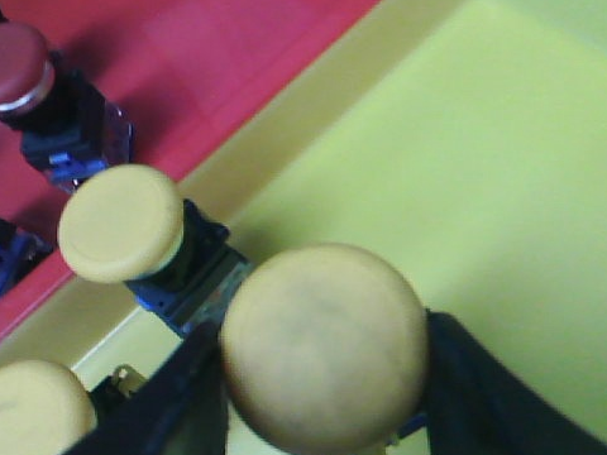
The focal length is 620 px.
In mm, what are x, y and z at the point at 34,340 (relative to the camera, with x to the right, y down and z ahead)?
(-99, 42, 236)

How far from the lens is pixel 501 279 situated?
22.9 centimetres

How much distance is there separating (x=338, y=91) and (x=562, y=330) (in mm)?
130

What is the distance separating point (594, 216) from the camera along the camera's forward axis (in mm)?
229

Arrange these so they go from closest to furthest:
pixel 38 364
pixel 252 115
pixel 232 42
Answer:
pixel 38 364
pixel 252 115
pixel 232 42

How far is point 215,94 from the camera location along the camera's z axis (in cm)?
29.3

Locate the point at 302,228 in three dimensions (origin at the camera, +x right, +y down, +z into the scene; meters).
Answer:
(0.000, 0.000, 0.256)

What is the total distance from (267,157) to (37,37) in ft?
0.317

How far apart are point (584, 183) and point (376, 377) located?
173 millimetres

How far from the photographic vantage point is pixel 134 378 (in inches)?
8.12

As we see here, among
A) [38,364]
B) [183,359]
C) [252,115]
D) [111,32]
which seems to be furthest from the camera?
[111,32]

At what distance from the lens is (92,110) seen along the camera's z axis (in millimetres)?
260

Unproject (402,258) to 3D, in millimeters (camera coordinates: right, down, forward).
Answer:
(38, 12, 241)

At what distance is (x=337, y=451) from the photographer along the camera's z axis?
9.4 cm

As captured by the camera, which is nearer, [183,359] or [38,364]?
[183,359]

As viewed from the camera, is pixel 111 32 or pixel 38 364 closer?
pixel 38 364

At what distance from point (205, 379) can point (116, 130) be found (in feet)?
0.655

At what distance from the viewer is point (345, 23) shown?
0.839ft

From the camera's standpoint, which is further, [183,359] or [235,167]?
[235,167]

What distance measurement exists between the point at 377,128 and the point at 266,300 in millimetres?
173

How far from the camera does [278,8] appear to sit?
0.307m

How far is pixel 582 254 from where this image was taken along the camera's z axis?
22.5cm

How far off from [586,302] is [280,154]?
0.131 metres
